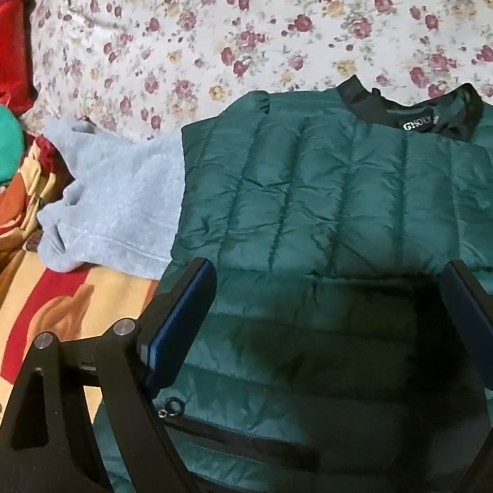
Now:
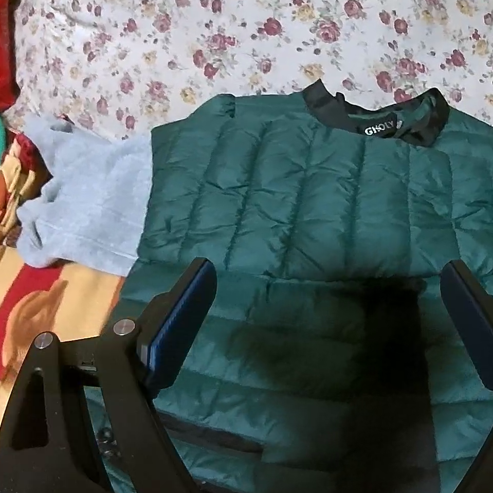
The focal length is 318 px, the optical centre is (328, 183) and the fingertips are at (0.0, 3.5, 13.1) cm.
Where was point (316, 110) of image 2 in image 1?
[353, 106]
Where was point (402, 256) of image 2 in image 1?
[451, 251]
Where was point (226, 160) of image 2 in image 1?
[266, 156]
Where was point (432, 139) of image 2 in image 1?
[469, 133]
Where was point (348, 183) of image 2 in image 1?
[393, 178]
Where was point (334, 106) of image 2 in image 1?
[371, 101]
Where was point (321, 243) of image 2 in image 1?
[369, 240]
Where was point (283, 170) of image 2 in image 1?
[326, 166]
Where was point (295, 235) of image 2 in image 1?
[342, 232]
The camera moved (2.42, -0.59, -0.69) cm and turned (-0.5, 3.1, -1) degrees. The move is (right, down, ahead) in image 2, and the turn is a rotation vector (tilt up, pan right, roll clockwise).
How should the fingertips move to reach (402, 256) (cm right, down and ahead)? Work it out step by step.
In image 1: (451, 251)
Lens distortion: too large to triangulate
Estimated depth: about 24.9 cm
Right of the camera: about 6.0 cm
Down from the camera: about 5.9 cm
From the fingertips = (right, down, depth) - fingertips = (6.0, 5.9, 24.9) - (0.0, 3.5, 13.1) = (6.0, 2.4, 11.8) cm
Would closing now pinch that exact spot? no
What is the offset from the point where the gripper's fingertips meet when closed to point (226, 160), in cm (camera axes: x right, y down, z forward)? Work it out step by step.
In image 1: (266, 156)
Lens distortion: too large to triangulate
Estimated depth: about 29.4 cm
Right of the camera: about -9.8 cm
Down from the camera: about -2.3 cm
From the fingertips = (right, down, depth) - fingertips = (-9.8, -2.3, 29.4) - (0.0, 3.5, 13.1) = (-9.8, -5.8, 16.3) cm
Would closing now pinch that exact spot? no
